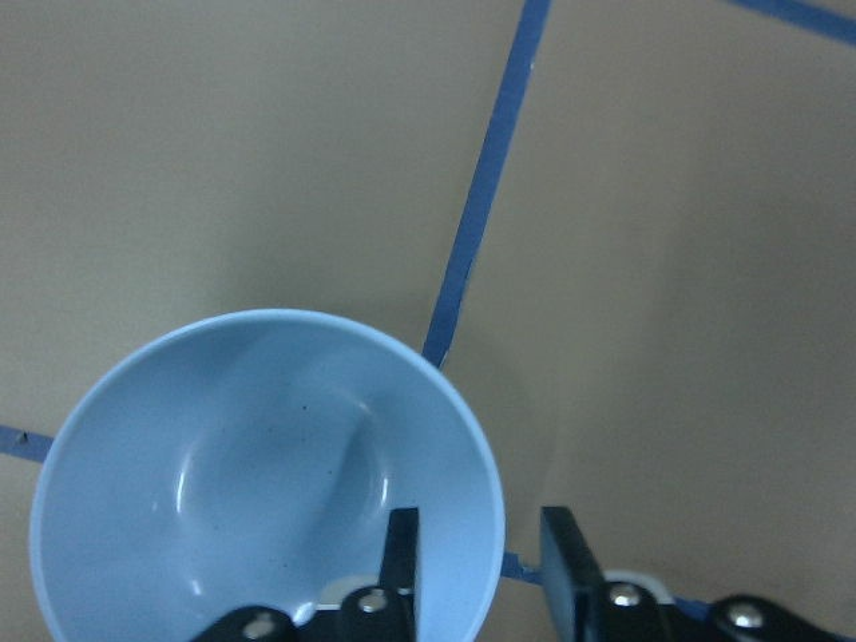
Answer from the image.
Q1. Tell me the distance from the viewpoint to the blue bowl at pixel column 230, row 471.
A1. 22.4 centimetres

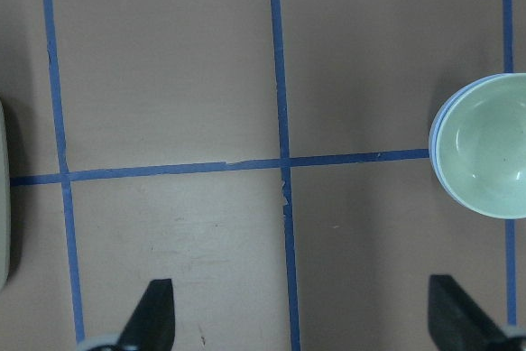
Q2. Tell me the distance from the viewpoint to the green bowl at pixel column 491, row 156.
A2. 44.0 centimetres

